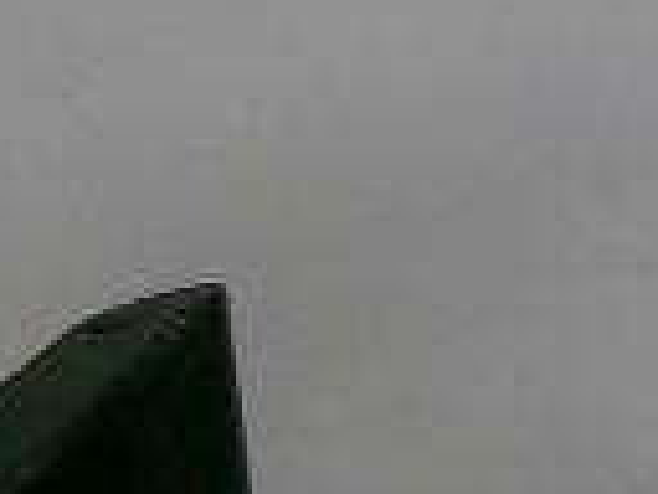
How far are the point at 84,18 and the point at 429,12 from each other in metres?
0.058

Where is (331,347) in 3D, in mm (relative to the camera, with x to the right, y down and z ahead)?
(1, 14, 163)

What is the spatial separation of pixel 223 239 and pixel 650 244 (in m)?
0.065

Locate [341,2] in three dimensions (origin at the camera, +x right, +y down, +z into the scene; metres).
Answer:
(0.003, -0.044, 0.207)

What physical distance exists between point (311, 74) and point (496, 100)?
3.1cm

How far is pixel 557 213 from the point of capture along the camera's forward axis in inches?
6.90

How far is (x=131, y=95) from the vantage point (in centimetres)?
19.5

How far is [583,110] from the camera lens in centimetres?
18.8

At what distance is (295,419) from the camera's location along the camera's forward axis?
0.513ft

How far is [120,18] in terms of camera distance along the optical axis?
0.675 ft

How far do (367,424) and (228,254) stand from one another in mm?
36

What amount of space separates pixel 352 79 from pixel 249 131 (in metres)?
0.020

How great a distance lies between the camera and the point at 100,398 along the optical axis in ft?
0.269

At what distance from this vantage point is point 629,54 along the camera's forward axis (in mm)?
197

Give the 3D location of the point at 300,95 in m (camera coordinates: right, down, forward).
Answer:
(-0.004, -0.025, 0.193)

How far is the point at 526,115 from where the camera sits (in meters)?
0.188

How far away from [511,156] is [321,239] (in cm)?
3.4

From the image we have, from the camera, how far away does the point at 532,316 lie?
164mm
